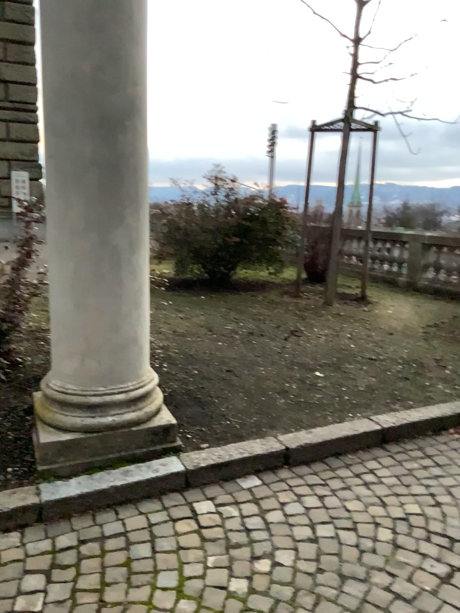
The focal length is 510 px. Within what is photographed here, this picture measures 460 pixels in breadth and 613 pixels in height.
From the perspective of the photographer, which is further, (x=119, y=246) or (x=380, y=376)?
(x=380, y=376)

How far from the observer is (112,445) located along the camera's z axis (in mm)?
2645

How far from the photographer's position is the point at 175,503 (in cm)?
247

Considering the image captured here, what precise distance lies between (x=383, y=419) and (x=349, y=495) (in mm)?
755

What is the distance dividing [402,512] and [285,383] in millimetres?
1435

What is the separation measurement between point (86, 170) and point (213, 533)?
5.87ft

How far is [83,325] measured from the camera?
8.53 feet

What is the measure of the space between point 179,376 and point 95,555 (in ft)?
5.68

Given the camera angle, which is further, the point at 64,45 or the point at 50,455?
the point at 50,455

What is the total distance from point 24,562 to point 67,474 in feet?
1.69

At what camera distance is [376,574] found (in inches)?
80.4

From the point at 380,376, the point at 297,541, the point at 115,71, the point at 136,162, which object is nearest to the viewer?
the point at 297,541

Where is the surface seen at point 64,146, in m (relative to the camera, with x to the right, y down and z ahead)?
(-0.79, -0.74, 2.42)

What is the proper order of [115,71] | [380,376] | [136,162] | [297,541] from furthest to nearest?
[380,376], [136,162], [115,71], [297,541]

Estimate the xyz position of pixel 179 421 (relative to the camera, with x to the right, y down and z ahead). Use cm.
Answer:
(-30, 75, 312)

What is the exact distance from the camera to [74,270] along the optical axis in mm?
2531

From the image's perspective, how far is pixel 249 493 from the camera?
257 centimetres

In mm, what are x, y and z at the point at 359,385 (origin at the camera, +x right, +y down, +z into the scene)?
(975, 642, 3789)

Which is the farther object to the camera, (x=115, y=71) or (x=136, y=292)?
(x=136, y=292)

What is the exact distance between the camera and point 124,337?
8.91ft

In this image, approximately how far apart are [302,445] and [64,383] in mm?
1368

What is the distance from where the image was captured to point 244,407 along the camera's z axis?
3.35 m

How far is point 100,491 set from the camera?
2461 mm
